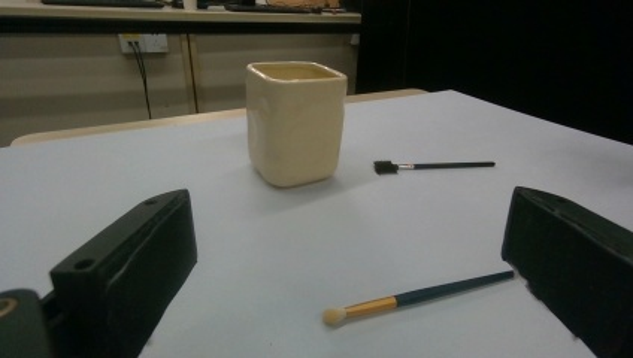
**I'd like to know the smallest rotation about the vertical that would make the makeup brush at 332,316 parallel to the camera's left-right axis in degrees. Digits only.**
17

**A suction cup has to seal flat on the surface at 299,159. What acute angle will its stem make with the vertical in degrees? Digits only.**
88

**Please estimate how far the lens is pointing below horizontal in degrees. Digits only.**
30

